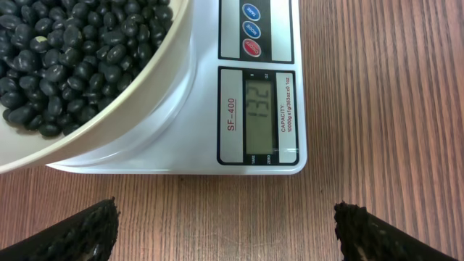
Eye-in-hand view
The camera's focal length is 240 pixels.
### Pushing it toward the image centre, which direction does the round glossy white bowl near 23,143 go: right or left?
(1) right
(2) left
1

### Would rotating the camera to the right push the round glossy white bowl near 23,143 further from the centre of view?
(1) no
(2) yes
2

